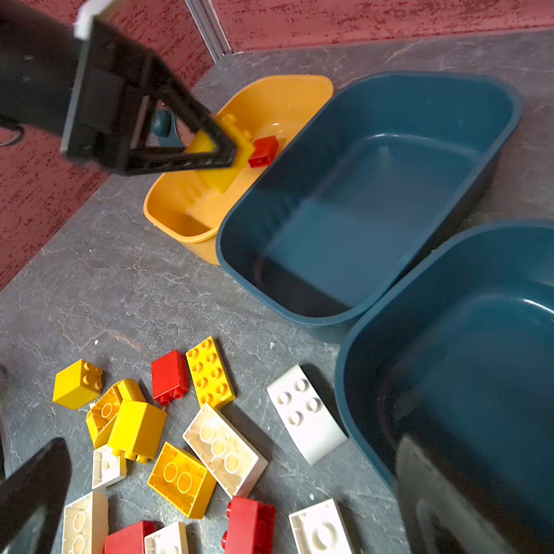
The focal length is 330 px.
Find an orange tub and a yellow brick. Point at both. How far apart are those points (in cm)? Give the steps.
Orange tub: at (275, 107), depth ≈ 46.5 cm
Yellow brick: at (182, 482), depth ≈ 25.8 cm
Gap across the image ≈ 37.8 cm
Depth gap = 46.5 − 25.8 = 20.7 cm
Straight-line distance = √(gap across the image² + depth gap²) = √(37.8² + 20.7²) = 43.1 cm
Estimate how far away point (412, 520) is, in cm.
8.3
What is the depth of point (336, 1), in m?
0.520
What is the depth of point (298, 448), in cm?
25.0
